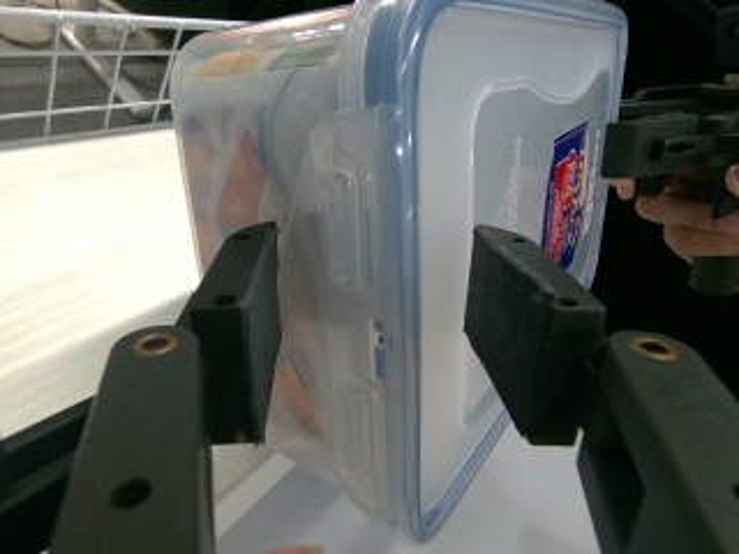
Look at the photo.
- From where the camera is, is the spot at pixel column 347, row 513 the more distant one compared to the spot at pixel column 437, row 47?
- Yes.
- How far does the spot at pixel column 377, row 282 lie from the point of view of this shot? Round it. Reply in plain English.
- 11 centimetres from the camera.
- Give me the direct distance from the spot at pixel column 294, row 148 to the spot at pixel column 347, row 513. Round it. Reply in plain English.
- About 32 centimetres.
- How much distance lies between the spot at pixel column 497, row 213 and the spot at pixel column 294, row 58, point to point? Round it. Reply in plain English.
- I'd say 9 centimetres.
